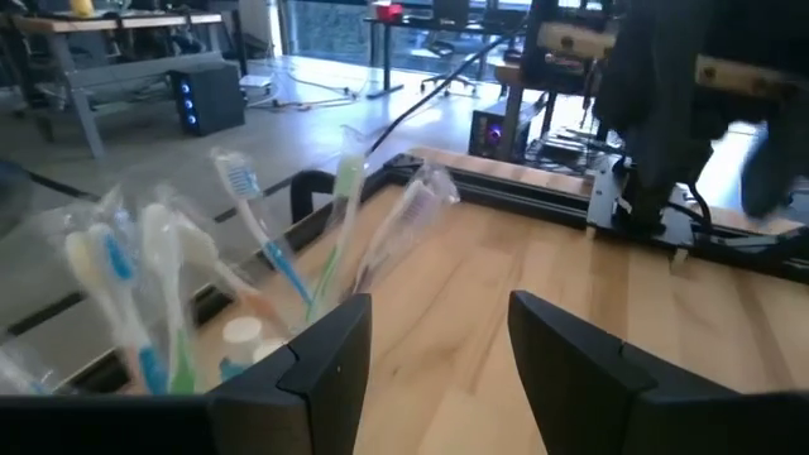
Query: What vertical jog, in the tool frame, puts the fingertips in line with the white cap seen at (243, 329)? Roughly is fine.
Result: Go 0.08 metres down.
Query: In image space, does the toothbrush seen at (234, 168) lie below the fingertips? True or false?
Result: False.
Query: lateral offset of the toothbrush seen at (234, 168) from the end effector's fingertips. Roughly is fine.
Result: Maybe 0.12 metres to the left.
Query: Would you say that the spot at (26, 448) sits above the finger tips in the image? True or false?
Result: False.
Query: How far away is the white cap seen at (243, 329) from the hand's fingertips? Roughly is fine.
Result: Around 0.18 metres, I'd say.
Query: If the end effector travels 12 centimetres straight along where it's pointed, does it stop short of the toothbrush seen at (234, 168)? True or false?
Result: True
